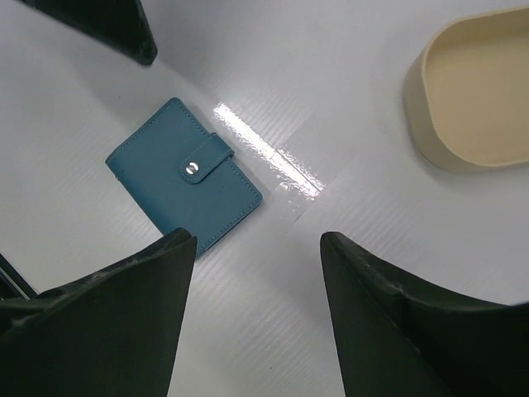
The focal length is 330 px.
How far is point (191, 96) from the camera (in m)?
0.265
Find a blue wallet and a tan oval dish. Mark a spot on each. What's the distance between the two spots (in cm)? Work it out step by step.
Blue wallet: at (175, 167), depth ≈ 24.4 cm
Tan oval dish: at (467, 83), depth ≈ 24.7 cm
Difference across the image ≈ 23.2 cm
Depth difference = 24.7 - 24.4 = 0.3 cm
Total distance = √(difference across the image² + depth difference²) = √(23.2² + 0.3²) = 23.2 cm
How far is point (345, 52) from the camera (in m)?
0.259
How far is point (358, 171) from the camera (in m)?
0.251
